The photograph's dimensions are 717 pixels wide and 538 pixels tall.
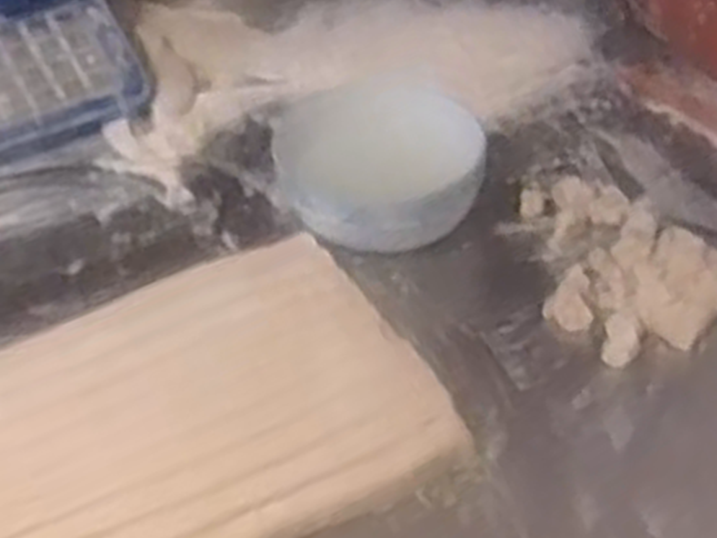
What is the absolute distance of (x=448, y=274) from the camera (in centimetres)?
87.5

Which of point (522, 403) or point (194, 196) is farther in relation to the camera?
point (194, 196)

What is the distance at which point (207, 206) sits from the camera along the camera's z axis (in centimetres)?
94.7

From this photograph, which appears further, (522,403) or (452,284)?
(452,284)

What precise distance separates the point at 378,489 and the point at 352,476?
17 millimetres

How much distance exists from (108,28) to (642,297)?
51.7cm

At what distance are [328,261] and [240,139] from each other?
224 millimetres

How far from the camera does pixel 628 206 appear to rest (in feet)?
2.976

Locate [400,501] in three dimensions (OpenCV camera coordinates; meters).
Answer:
(0.026, 0.138, 0.702)

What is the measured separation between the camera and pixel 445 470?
28.21 inches

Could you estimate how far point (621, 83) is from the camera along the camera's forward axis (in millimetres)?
1076

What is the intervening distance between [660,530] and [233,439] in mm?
260

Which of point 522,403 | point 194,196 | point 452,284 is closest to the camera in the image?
point 522,403

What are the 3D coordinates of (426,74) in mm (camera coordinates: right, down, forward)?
(64, -179, 1081)

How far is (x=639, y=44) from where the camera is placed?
111.3 centimetres

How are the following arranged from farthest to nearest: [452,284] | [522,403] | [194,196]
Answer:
[194,196] > [452,284] > [522,403]

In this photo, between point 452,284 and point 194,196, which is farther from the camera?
point 194,196

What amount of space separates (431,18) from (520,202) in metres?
0.313

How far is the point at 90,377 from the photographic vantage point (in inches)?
29.89

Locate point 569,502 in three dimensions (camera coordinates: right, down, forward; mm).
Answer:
(128, 143, 699)

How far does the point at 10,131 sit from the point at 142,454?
0.379m

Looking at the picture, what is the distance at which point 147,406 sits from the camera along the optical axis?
0.740m

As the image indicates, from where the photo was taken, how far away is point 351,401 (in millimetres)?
741
